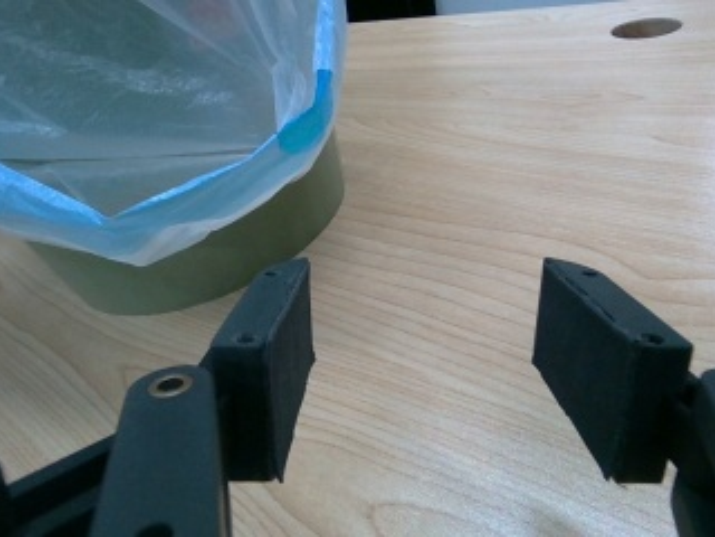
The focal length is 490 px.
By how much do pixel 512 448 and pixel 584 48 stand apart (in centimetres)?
34.2

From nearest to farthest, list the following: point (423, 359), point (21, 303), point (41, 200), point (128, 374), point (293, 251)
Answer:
point (41, 200) → point (423, 359) → point (128, 374) → point (293, 251) → point (21, 303)

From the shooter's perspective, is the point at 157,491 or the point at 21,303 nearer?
the point at 157,491

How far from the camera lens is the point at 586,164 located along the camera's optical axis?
0.24 m

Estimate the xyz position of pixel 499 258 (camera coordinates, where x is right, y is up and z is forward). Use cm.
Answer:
(6.0, 0.4, 20.0)

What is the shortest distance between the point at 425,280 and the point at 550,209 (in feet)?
0.23

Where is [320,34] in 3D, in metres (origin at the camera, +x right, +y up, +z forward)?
(-0.011, 0.072, 0.149)

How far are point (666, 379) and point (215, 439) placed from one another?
63 mm

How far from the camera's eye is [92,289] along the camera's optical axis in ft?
0.76

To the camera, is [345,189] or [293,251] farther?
[345,189]

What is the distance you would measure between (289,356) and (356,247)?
0.494 ft

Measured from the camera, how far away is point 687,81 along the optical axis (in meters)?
0.28

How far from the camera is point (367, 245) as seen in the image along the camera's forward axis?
232 millimetres

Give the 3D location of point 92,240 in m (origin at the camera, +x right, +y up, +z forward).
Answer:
(-0.069, 0.007, 0.131)

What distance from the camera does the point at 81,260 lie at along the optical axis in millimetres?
217

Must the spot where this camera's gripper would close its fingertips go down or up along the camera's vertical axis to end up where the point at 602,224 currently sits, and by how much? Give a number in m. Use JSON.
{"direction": "up", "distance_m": 0.025}

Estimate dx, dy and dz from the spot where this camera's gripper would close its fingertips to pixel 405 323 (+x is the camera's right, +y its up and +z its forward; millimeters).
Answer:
(4, -15, 74)

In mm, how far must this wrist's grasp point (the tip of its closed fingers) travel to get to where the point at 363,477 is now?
64

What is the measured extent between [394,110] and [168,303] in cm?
21.7

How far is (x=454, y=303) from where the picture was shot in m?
0.19

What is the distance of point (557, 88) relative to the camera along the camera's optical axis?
1.040 feet

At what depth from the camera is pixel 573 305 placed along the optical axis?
8.6cm

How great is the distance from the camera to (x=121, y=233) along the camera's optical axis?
130 mm

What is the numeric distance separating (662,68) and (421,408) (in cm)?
29.1

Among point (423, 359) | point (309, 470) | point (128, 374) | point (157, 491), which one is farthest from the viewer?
point (128, 374)

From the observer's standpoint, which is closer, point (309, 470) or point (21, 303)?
point (309, 470)

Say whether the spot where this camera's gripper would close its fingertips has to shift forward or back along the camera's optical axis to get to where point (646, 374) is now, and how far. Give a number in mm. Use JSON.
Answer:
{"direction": "back", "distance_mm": 44}
